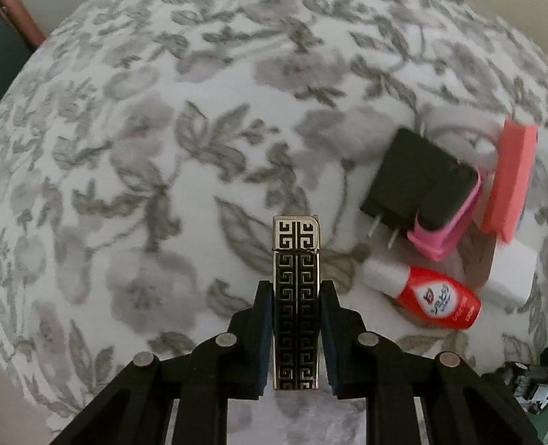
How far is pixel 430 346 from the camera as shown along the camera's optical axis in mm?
126

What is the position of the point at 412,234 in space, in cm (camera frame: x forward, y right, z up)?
(12.0, 6.8, -0.6)

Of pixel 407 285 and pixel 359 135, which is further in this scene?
pixel 359 135

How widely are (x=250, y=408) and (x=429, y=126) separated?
0.699 ft

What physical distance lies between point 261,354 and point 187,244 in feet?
0.310

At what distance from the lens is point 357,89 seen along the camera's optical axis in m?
0.167

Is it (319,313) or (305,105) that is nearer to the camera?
(319,313)

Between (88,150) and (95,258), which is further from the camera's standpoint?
(88,150)

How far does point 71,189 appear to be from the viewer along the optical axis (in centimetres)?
17.4

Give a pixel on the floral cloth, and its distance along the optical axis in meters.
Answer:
(162, 138), 0.174 meters

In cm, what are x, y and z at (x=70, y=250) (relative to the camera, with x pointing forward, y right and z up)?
(16.2, -15.6, -2.2)

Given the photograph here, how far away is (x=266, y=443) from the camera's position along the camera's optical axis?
12.1 cm

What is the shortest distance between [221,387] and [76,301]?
0.158 m

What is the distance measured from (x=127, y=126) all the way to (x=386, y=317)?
225 mm

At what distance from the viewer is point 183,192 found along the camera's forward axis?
0.532ft

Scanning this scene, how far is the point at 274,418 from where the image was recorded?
0.410ft

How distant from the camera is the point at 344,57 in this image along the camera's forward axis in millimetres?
177

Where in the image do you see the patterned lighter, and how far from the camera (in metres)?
(296, 305), 0.110 metres

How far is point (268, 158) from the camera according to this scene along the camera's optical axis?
16.2cm
